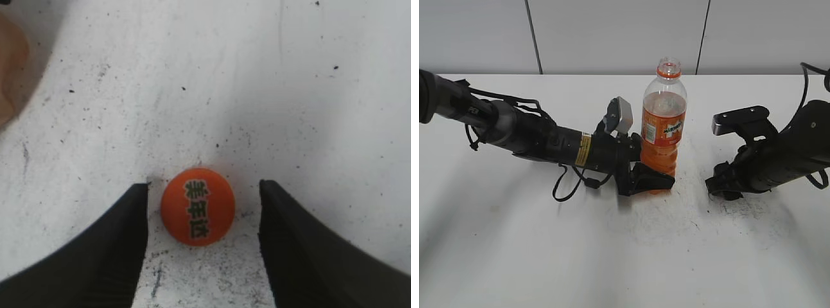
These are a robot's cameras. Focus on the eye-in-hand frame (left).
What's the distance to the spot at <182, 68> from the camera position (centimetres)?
approximately 13.4 cm
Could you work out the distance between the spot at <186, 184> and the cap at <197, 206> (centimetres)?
approximately 0.9 cm
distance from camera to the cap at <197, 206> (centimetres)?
approximately 11.8 cm
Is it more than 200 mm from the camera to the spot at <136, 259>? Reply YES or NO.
NO
